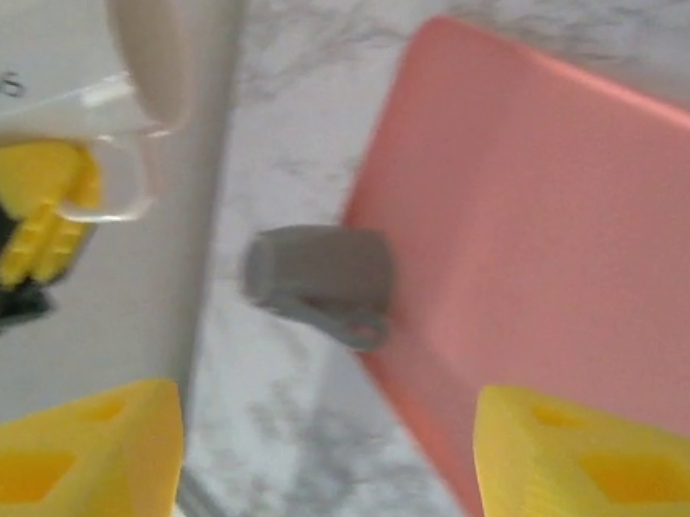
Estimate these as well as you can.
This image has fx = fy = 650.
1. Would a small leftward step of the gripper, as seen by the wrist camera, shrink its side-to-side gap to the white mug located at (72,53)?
yes
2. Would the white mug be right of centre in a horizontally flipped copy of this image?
yes
